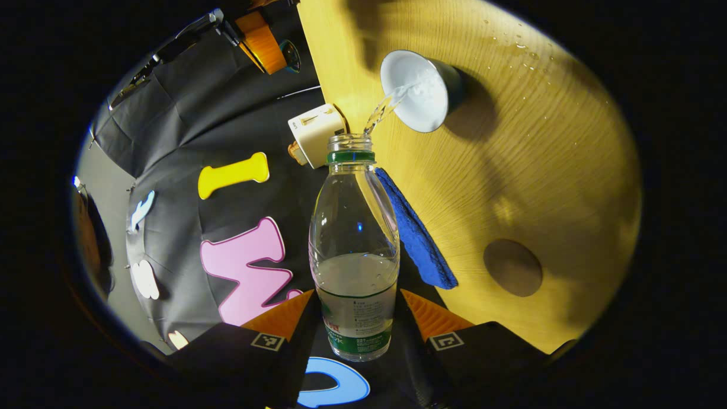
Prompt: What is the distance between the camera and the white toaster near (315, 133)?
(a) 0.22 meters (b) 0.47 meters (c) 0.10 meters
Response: (b) 0.47 meters

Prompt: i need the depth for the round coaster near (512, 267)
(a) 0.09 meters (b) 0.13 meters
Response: (b) 0.13 meters

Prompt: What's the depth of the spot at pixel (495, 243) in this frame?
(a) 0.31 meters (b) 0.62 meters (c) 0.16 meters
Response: (c) 0.16 meters

